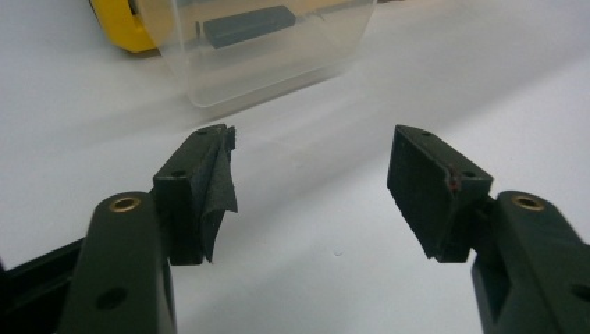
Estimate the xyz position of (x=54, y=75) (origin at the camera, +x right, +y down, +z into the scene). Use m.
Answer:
(-0.149, -0.057, 0.186)

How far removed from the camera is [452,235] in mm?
82

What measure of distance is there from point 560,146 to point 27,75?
36.8 cm

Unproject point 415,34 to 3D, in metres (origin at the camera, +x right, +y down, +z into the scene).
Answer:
(0.111, -0.123, 0.278)

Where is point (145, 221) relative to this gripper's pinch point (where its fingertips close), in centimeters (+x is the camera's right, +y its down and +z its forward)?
(-3.8, 1.7, -4.0)

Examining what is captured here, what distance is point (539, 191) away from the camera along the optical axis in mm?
199

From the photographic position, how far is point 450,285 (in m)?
0.15

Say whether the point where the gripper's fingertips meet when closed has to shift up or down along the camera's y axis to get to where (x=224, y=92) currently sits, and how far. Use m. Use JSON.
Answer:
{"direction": "up", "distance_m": 0.035}

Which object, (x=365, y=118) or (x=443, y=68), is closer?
(x=365, y=118)

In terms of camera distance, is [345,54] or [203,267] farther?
[345,54]

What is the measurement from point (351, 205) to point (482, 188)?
0.10 metres

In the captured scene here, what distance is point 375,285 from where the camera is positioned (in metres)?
0.15

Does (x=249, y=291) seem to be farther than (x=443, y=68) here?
No

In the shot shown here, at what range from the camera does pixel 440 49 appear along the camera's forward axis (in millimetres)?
271

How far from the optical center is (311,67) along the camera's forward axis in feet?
0.61

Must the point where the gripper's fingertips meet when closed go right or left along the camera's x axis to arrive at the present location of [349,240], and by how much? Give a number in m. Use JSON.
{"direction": "right", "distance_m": 0.024}

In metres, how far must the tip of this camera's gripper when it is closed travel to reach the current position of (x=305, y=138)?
0.09

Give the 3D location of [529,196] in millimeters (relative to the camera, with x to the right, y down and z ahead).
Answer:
(59, 7, 75)

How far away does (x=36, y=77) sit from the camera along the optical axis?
7.19 inches

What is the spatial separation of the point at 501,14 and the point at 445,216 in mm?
356

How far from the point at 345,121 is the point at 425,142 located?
0.11 m

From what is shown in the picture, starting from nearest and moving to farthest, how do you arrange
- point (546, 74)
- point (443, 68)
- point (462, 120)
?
point (462, 120)
point (443, 68)
point (546, 74)

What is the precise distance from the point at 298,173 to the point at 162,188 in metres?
0.11

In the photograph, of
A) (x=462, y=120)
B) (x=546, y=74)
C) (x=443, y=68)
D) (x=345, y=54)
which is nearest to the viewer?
(x=345, y=54)

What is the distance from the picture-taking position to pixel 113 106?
0.18 meters

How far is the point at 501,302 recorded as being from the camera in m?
0.06

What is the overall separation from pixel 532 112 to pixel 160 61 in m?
0.29
